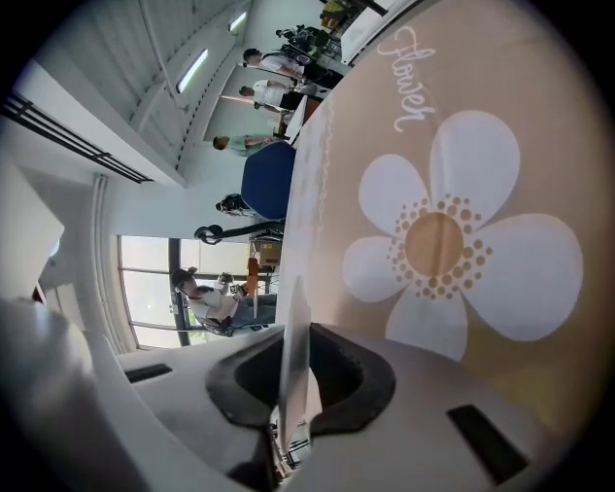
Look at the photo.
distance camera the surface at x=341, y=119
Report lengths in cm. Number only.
17.2

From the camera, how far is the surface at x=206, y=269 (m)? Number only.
3.233

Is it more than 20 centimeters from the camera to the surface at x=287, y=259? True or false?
true

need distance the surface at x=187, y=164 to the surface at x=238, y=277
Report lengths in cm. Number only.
297.7

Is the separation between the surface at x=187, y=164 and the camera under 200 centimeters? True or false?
false

